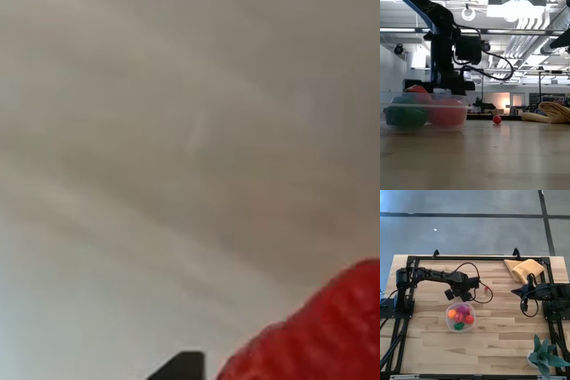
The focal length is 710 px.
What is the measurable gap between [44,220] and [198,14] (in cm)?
4.3

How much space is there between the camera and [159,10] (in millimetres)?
100

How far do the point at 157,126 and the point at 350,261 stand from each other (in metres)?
0.037

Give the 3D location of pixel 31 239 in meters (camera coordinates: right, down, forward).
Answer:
(-0.026, 0.009, 0.121)

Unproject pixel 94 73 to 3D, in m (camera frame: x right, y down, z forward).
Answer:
(-0.013, -0.017, 0.106)

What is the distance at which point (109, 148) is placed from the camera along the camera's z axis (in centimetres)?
11.1

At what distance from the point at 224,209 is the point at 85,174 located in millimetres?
22

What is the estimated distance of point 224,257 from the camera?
4.56 inches

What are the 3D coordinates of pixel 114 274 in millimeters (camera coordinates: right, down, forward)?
(-13, 15, 121)

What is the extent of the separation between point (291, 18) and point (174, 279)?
0.047 metres

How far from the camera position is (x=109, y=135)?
0.110 metres

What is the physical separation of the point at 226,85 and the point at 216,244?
27 millimetres

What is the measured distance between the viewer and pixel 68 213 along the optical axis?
4.61 inches

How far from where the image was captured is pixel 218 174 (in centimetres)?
10.9

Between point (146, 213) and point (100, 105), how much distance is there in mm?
19

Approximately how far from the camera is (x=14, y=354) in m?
0.133

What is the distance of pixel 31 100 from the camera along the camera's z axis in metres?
0.109

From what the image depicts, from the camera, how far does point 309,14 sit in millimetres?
96
